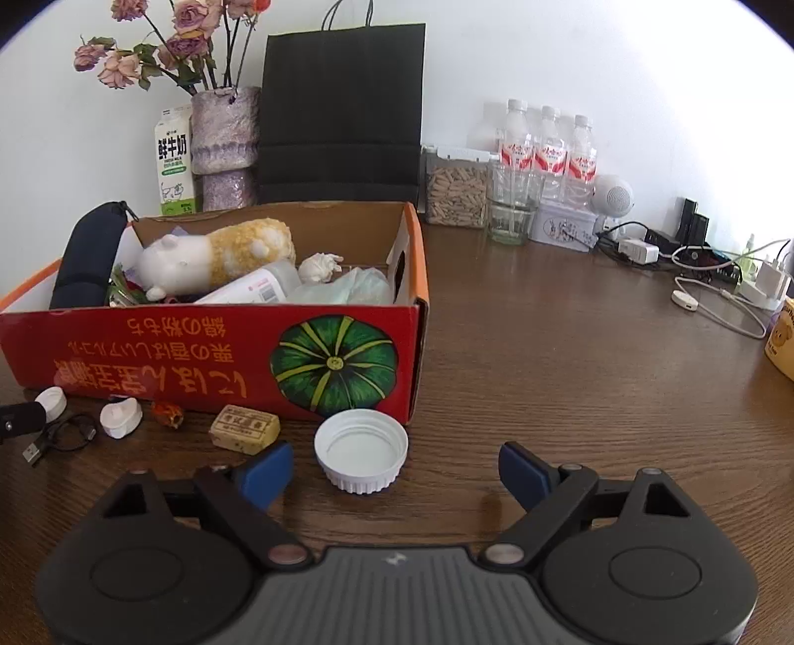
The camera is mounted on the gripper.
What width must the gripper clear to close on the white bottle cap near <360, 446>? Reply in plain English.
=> That'd be about 40 mm.
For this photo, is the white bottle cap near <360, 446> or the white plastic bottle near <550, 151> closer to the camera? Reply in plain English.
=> the white bottle cap
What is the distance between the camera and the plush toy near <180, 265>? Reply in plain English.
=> Around 247 mm.
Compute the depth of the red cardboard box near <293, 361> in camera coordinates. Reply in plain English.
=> Looks like 166 mm.
